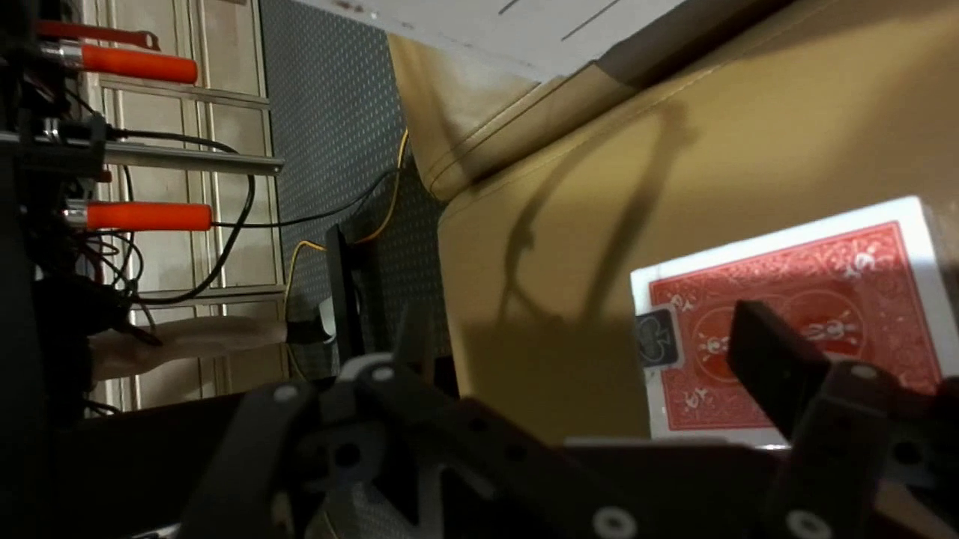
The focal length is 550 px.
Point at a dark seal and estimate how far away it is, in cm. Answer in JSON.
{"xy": [657, 338], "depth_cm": 19.9}
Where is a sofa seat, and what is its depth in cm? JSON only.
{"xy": [763, 156], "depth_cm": 21.9}
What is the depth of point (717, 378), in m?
0.181
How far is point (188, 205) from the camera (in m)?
0.423
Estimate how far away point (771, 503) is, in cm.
7.5
